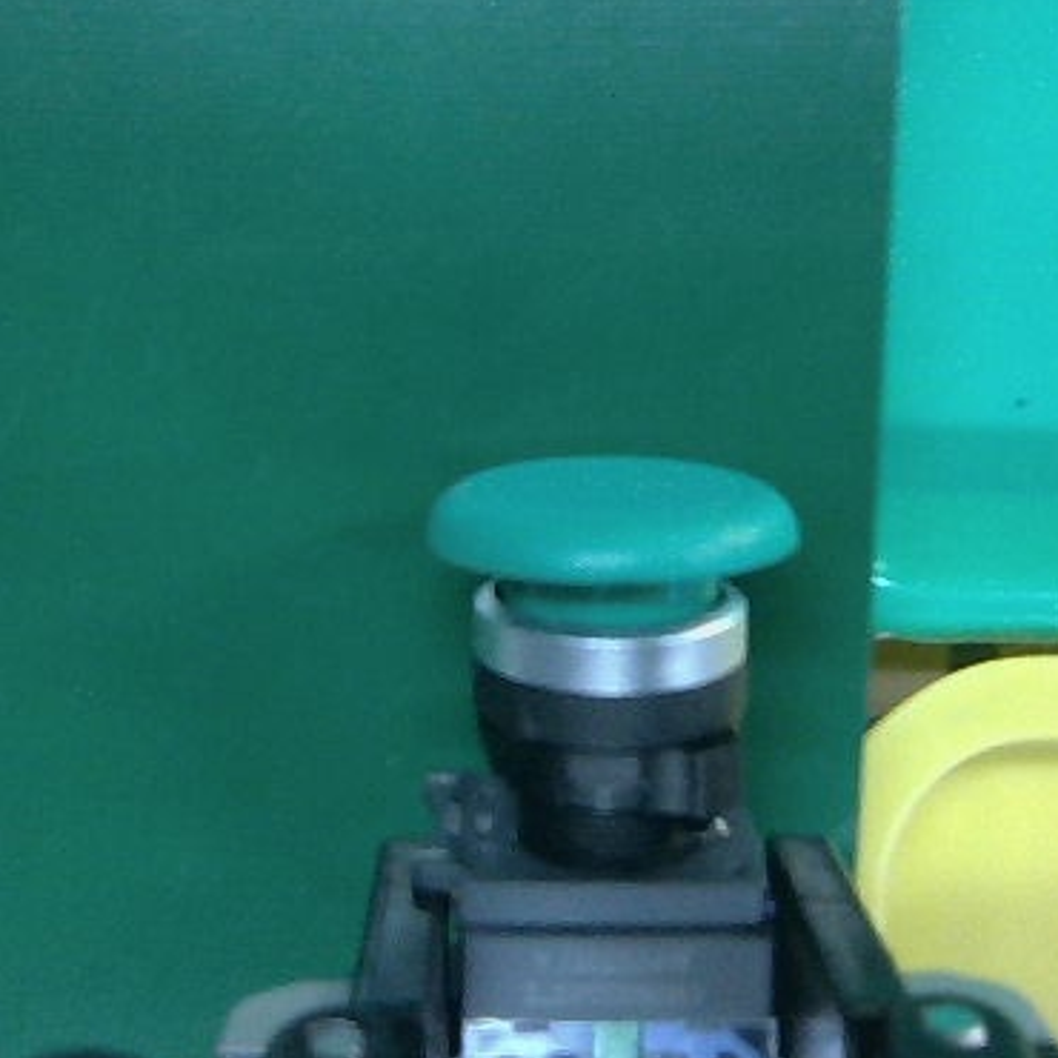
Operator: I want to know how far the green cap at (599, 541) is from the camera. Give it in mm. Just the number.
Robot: 141
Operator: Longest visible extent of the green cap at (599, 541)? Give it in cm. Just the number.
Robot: 4
